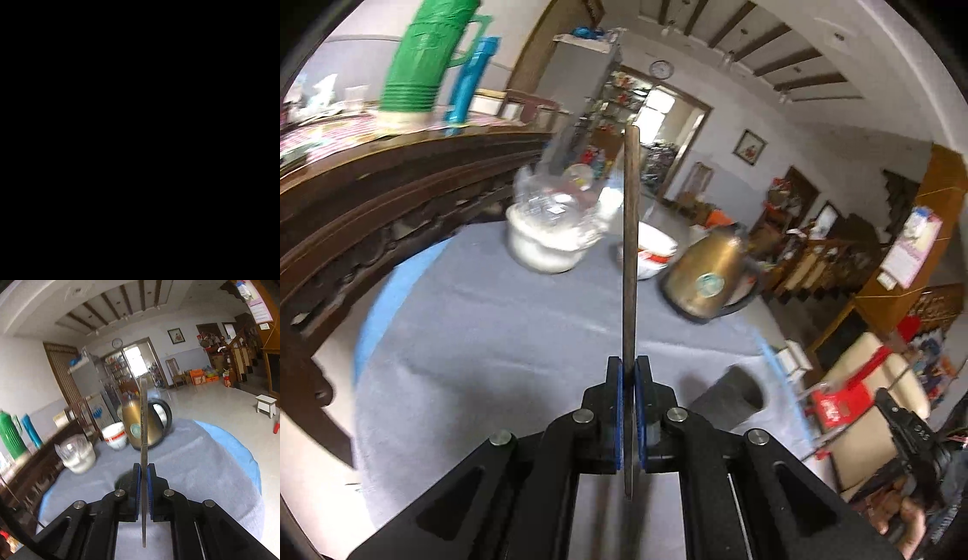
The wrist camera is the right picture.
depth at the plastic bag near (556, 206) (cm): 40.4
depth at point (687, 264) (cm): 55.7
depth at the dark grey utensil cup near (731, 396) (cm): 29.8
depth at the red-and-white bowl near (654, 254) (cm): 55.1
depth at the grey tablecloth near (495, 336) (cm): 32.5
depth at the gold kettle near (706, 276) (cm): 52.8
